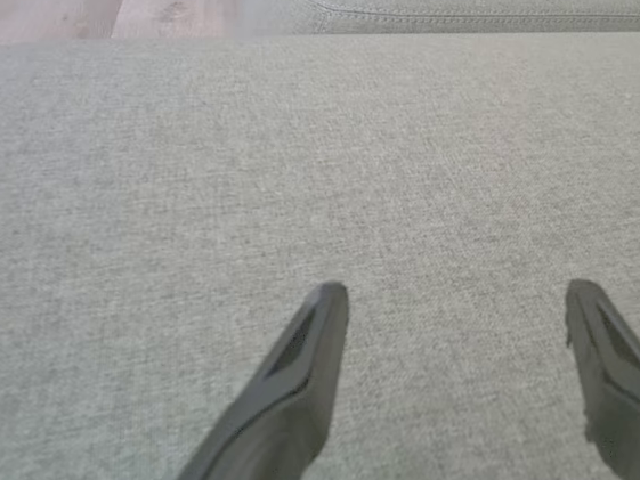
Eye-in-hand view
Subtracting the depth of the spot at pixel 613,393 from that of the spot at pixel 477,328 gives 0.063 meters.
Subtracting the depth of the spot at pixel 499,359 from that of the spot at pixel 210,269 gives 0.029 meters.
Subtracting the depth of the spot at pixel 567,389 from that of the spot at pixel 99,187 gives 0.068 meters.
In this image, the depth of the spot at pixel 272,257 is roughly 0.158 meters.
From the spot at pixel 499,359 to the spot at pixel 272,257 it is 0.067 meters.
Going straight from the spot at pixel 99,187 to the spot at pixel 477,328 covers 0.122 meters.
